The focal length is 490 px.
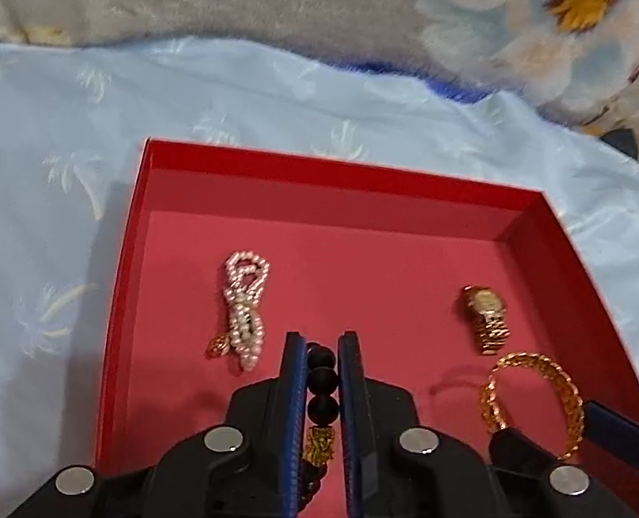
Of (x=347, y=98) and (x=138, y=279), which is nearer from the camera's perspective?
(x=138, y=279)

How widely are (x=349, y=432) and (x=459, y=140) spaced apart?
0.29 meters

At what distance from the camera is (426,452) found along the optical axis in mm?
75

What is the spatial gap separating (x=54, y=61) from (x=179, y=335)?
0.784 ft

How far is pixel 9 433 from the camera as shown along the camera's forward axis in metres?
0.16

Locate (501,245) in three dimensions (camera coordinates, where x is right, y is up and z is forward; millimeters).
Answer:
(123, 8, 313)

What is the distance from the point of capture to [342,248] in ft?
0.90

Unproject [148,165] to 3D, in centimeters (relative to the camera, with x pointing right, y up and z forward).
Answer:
(-8.4, 4.5, 22.5)

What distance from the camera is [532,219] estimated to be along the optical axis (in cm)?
29.0

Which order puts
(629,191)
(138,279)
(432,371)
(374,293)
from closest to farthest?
(138,279) < (432,371) < (374,293) < (629,191)

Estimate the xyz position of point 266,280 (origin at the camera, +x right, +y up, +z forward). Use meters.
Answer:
(-0.027, -0.011, 0.246)

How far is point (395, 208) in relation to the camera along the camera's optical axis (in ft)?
0.91

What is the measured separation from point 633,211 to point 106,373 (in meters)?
0.40

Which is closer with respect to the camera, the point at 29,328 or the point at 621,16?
the point at 29,328

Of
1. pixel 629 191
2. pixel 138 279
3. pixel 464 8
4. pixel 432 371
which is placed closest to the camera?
pixel 138 279

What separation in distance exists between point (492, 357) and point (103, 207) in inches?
8.90

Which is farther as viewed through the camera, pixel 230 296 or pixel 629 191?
pixel 629 191

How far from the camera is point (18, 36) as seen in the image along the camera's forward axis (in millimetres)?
320

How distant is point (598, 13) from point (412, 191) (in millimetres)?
241

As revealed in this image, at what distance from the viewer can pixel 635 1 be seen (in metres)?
0.30

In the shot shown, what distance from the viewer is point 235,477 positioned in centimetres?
7.4

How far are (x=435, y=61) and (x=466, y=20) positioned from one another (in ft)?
0.15

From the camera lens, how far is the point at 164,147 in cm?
22.6
